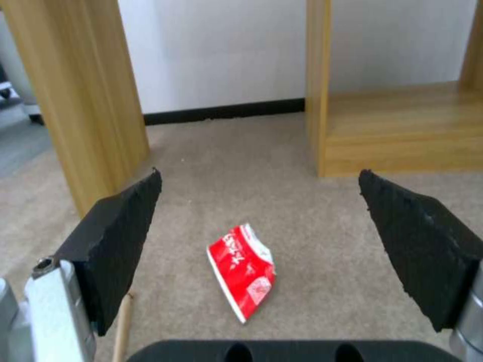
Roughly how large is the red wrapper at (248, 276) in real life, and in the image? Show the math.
Real size ≈ 12.6 cm
Edges: (227, 234), (261, 300)
Apparent size = √((261 − 227)² + (300 − 234)²) = 74 px
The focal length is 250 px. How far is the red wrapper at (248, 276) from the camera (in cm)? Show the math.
Distance = focal length × real size / apparent size = 250 × 12.6 / 74 = 42.6 cm
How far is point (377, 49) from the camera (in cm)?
97.9
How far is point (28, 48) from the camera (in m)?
0.51
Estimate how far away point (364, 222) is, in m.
0.52
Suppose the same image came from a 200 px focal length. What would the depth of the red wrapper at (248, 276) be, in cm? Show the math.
Distance = focal length × real size / apparent size = 200 × 12.6 / 74 = 34.1 cm
